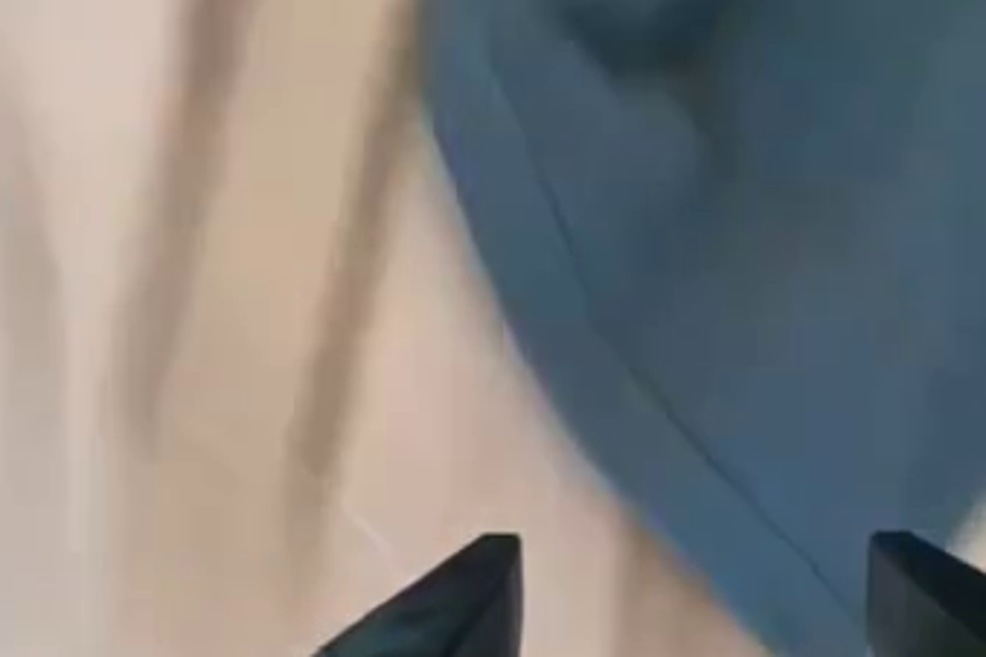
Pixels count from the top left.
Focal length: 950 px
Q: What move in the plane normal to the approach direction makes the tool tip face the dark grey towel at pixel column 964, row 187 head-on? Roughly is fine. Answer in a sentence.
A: Jog 56 millimeters to the right and 36 millimeters up.
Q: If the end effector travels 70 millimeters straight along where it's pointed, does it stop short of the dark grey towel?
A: Yes.
